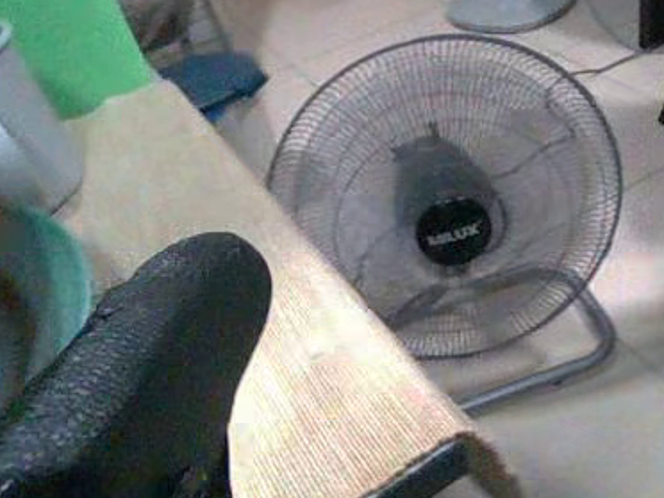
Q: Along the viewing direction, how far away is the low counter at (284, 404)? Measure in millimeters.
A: 234
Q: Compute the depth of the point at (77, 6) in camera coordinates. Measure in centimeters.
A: 40.8
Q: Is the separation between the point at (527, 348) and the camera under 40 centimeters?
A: Nope
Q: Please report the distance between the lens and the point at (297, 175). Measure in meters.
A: 0.835
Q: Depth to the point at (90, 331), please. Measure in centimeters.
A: 7.4
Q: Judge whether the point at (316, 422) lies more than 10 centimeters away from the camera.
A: Yep
